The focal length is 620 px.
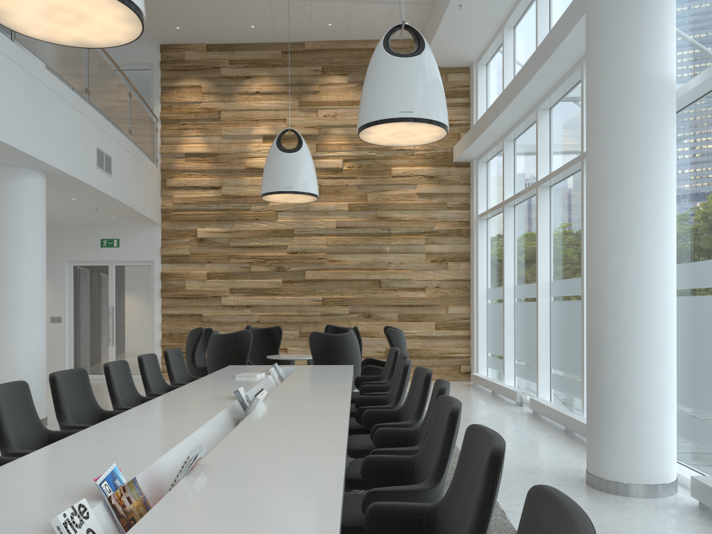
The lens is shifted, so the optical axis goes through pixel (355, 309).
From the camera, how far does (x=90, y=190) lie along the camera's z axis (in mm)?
8734

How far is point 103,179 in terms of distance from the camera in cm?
886

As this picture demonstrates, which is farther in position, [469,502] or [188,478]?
[188,478]

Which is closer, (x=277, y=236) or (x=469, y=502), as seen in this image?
(x=469, y=502)

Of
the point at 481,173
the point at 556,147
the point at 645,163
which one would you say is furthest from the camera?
the point at 481,173

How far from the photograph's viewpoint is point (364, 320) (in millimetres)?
12169

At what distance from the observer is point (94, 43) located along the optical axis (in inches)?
152

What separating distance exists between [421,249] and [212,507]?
10.3 m

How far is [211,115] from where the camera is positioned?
1224 cm

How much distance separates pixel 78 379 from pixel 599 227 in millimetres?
4165

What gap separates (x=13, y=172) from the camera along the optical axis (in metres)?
7.15

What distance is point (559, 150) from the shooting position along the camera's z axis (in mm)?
8265

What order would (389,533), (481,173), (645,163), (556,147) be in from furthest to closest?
(481,173)
(556,147)
(645,163)
(389,533)

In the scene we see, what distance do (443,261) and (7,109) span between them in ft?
26.0

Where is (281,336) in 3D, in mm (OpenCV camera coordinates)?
(-1294, 470, 10678)

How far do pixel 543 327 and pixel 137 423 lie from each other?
6337mm

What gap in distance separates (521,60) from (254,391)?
738 cm

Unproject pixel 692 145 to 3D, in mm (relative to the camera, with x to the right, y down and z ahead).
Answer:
(2783, -1355, 5094)

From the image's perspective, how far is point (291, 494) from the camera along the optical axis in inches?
89.1

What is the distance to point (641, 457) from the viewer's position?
461 centimetres

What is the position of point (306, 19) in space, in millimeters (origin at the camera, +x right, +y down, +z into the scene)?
(-895, -5295, 11262)

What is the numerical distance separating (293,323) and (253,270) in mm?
1327

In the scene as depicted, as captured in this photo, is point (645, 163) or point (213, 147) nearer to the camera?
point (645, 163)
